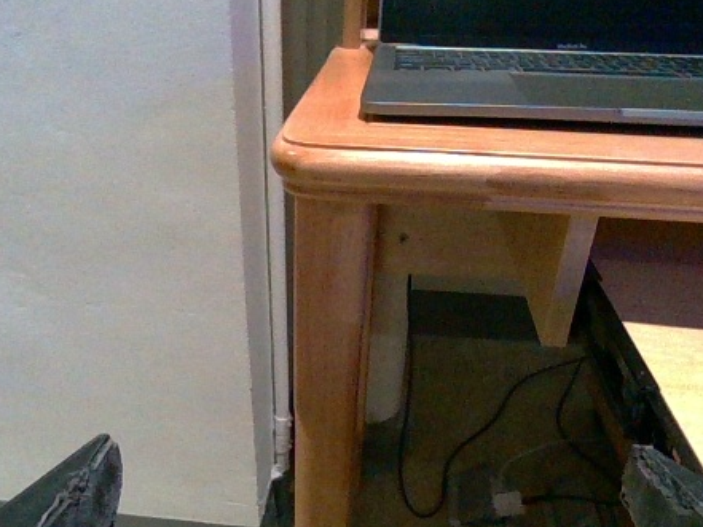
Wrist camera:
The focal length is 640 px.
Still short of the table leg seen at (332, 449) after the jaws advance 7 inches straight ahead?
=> Yes
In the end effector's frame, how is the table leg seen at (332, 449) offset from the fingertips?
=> Right 0.1 inches, down 7.9 inches and forward 9.4 inches
